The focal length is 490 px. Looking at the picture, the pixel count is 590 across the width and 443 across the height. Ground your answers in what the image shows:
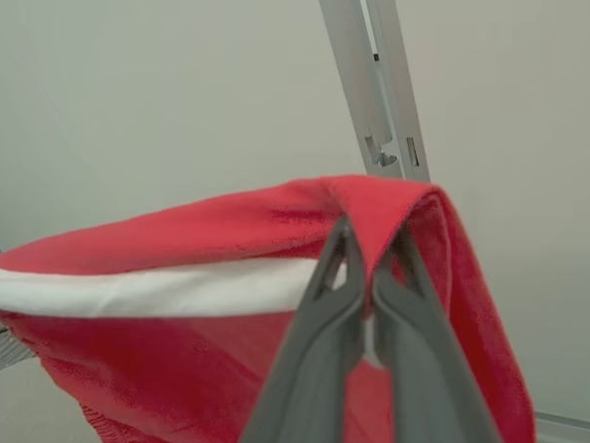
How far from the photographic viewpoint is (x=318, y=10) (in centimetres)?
48.1

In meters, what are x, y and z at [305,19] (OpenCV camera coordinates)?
(0.011, -0.208, 0.493)

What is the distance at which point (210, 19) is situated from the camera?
54.7 cm

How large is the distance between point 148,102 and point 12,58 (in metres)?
0.253

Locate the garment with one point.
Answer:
(194, 368)

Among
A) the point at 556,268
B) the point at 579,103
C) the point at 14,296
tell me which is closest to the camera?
the point at 14,296

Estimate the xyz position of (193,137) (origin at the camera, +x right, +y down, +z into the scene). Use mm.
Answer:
(-131, -111, 655)

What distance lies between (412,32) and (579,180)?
0.700 ft

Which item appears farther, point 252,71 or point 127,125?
point 127,125

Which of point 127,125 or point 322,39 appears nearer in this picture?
point 322,39

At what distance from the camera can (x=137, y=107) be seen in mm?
675

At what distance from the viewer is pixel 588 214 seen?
448 millimetres

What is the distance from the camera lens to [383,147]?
52.5cm

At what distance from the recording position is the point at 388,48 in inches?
18.28

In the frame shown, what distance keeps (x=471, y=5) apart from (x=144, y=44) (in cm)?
40.0

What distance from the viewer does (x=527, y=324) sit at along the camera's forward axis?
0.549 meters

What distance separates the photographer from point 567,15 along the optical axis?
0.372 m

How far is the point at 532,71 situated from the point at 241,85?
0.322m
